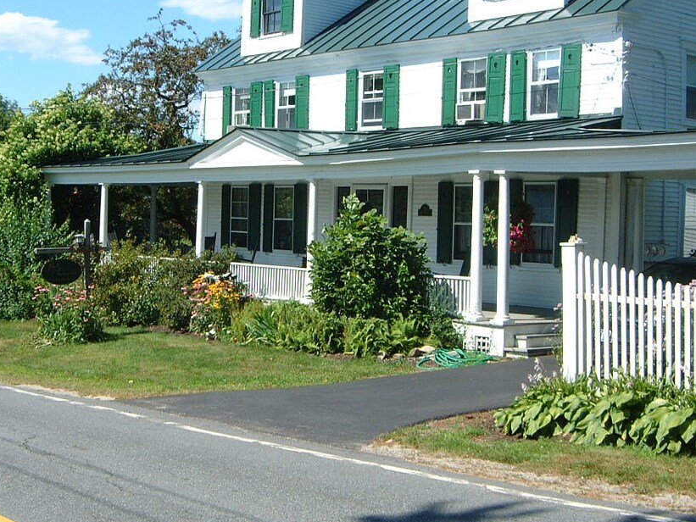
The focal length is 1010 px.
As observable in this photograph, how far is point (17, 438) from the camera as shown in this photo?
10.3 metres

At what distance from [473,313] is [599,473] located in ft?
30.1

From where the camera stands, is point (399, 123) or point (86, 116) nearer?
point (399, 123)

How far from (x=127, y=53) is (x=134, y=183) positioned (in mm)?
17003

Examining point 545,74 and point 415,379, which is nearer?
point 415,379

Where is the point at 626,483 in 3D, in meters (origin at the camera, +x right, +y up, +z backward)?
(2.27, -1.81, -8.37)

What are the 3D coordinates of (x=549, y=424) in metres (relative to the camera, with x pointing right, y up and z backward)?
(2.04, -1.66, -10.36)

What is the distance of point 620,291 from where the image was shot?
1064cm

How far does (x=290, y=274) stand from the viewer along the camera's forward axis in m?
21.4

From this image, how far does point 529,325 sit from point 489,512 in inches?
402

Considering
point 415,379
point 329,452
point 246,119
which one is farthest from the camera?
point 246,119

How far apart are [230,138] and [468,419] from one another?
12.8 m

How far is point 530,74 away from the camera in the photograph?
20773 mm

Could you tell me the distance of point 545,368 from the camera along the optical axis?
51.9ft

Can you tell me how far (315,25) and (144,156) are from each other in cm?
597

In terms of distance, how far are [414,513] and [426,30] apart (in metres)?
17.3

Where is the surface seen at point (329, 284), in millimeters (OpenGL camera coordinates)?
(-342, -425, -18554)

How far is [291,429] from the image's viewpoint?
11.4m

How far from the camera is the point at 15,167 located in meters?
29.8

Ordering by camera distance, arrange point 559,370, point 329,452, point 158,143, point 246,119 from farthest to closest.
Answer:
point 158,143 → point 246,119 → point 559,370 → point 329,452

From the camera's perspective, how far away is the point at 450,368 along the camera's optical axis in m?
16.0

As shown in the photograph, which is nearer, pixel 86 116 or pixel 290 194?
pixel 290 194

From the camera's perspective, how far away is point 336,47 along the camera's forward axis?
2512 centimetres
